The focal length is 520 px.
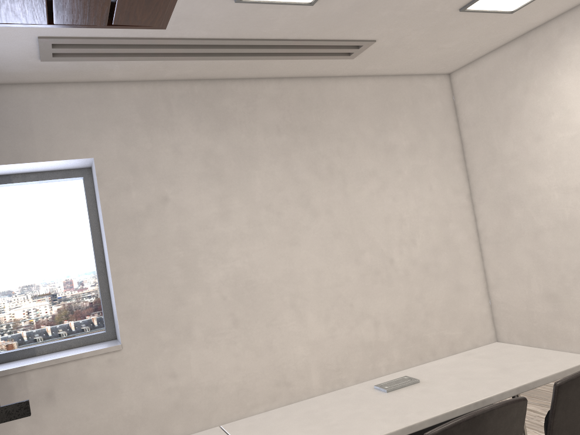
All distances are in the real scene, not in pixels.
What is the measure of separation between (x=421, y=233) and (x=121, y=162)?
2.86 meters

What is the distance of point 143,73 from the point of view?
4.00 meters

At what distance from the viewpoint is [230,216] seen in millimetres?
4319

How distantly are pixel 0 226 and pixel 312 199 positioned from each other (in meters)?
2.53

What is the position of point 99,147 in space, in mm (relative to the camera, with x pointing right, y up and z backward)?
(-1455, 535, -3970)

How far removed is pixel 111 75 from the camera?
3925 mm

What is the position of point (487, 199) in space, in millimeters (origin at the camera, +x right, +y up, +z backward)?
(1960, 178, -5178)

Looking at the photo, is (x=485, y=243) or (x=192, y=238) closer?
(x=192, y=238)

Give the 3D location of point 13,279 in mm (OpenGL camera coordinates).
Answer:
(-2138, -479, -4019)

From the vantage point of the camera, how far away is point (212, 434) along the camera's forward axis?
6.60ft

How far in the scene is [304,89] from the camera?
15.5 ft

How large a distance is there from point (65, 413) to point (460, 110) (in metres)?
4.49

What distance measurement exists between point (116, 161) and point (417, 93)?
3.00 meters

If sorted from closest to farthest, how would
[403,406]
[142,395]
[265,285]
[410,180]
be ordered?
[403,406]
[142,395]
[265,285]
[410,180]

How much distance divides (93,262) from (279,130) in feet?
6.31

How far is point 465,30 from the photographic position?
4.21 meters

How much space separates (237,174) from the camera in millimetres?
4385

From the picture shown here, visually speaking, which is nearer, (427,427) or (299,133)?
(427,427)

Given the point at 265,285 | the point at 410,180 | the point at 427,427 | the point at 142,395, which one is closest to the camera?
the point at 427,427

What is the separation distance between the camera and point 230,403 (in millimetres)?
4155

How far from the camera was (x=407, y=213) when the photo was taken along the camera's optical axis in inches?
198

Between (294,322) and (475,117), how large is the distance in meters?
2.71

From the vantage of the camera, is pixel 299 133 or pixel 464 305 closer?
pixel 299 133
